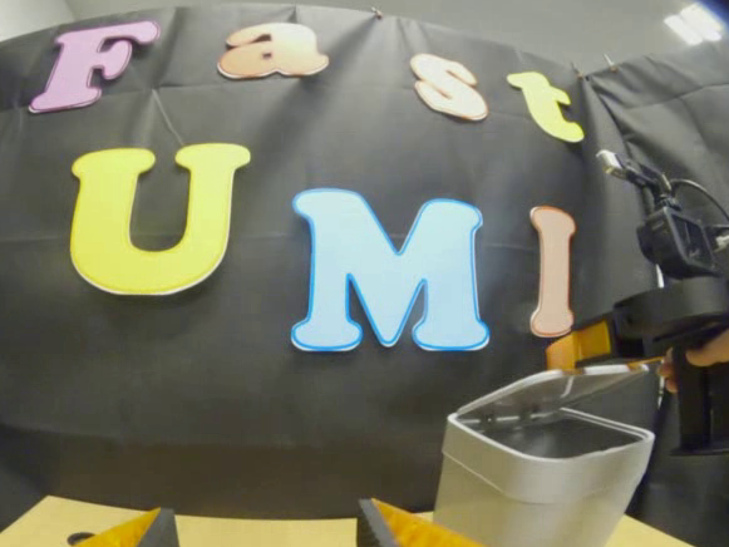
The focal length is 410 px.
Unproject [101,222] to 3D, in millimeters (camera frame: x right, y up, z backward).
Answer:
(-472, 127, -622)

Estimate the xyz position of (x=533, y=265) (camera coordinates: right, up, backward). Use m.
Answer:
(0.409, 0.036, -0.907)

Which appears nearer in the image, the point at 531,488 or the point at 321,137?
the point at 531,488

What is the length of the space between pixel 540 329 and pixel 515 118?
2.073 feet

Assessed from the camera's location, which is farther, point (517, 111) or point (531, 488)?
point (517, 111)

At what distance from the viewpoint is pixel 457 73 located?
968 millimetres

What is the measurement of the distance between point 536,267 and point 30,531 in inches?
47.56

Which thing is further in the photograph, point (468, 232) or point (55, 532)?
point (468, 232)

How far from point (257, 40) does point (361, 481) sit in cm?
117.0

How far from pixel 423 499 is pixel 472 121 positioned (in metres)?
0.999

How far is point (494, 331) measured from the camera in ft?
2.740

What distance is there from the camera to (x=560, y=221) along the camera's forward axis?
3.132 ft

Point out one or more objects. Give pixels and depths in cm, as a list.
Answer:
- grey desktop bin [538, 487]: 30.5 cm

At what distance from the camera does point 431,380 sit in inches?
30.18

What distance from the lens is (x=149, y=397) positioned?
0.596 meters

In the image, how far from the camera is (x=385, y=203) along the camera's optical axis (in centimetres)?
81.1

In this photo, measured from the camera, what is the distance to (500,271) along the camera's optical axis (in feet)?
2.845

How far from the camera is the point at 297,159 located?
0.773 metres
